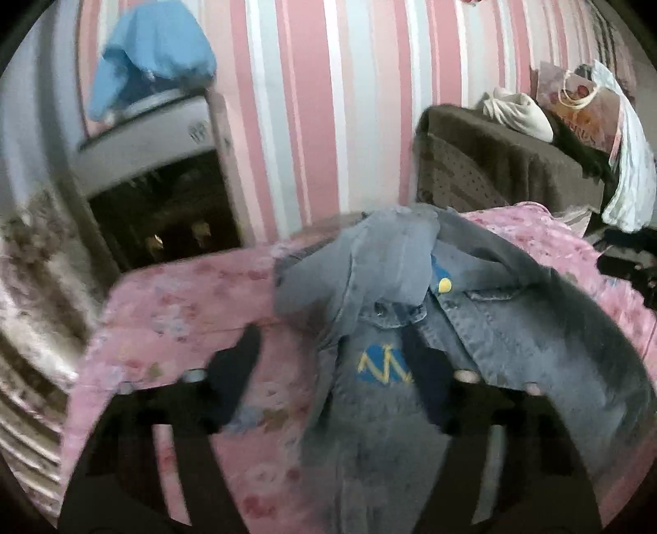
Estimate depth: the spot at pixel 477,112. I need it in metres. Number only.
0.672
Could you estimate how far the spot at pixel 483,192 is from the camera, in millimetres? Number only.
610
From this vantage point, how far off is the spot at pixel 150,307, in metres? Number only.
0.320
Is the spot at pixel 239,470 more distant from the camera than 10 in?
no
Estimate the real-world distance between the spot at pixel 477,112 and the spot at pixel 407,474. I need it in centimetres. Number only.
100.3
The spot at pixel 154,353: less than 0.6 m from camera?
yes
